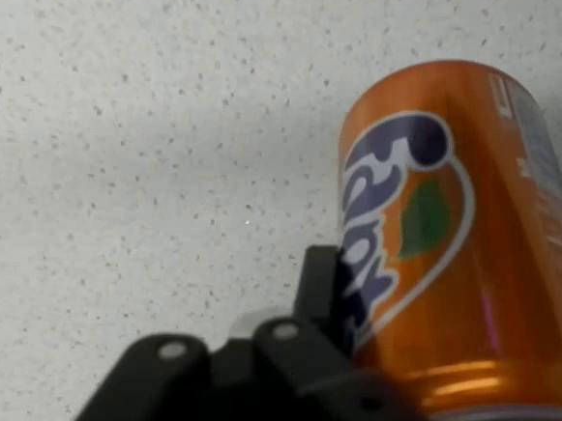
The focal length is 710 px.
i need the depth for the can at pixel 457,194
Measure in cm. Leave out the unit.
14
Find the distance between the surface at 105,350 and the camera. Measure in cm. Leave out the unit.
36
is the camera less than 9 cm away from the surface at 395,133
No.
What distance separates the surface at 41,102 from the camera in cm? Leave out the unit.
31
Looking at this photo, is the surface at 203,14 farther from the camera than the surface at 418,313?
Yes.
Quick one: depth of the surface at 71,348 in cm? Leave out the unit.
36
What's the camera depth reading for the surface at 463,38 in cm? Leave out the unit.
28
